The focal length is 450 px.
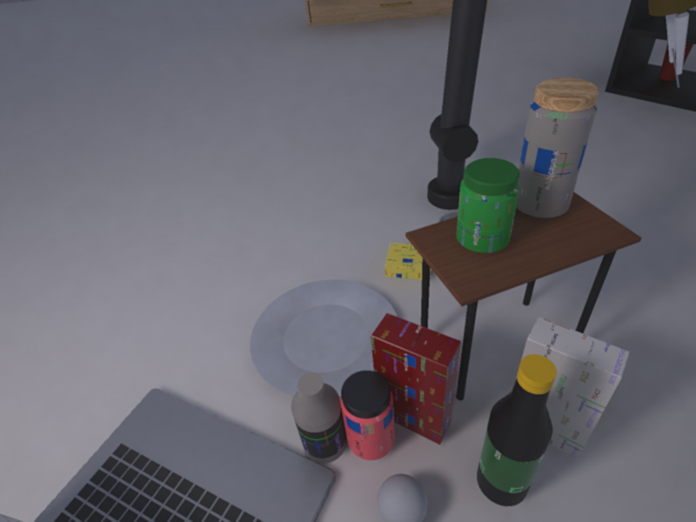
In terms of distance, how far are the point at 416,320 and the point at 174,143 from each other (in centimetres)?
97.7

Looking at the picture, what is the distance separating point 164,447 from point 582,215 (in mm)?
624

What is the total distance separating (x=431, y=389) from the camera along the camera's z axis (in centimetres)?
50.9

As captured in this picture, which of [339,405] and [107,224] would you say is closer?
[339,405]

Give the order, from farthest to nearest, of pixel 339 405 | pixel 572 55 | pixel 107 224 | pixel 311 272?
pixel 572 55
pixel 107 224
pixel 311 272
pixel 339 405

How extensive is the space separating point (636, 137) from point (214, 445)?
1.18 metres

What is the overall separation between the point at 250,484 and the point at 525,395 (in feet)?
1.17

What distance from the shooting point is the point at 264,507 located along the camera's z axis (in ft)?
1.75

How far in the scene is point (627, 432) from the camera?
0.57 meters

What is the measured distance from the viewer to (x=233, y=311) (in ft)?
2.61

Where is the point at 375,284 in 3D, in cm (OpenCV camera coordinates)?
(5.0, 4.2, 81.5)

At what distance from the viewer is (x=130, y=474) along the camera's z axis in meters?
0.58

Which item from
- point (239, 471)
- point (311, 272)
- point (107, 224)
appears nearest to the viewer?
point (239, 471)

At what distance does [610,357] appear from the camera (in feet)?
1.50

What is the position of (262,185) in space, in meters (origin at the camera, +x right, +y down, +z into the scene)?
(-0.213, -0.187, 1.110)

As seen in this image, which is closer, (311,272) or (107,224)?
(311,272)

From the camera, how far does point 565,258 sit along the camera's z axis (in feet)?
1.66

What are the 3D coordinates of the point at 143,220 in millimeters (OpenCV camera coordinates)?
(-475, -94, 1042)

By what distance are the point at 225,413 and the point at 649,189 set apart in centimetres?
95.1

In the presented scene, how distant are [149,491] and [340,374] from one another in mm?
286

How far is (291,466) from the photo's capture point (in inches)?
22.29

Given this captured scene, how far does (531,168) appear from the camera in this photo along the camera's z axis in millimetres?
526

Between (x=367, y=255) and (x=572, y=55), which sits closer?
(x=367, y=255)
